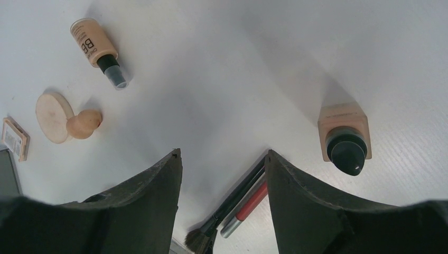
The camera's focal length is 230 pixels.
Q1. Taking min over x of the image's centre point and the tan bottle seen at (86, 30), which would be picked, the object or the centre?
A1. The object

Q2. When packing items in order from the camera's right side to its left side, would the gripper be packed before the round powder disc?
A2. Yes

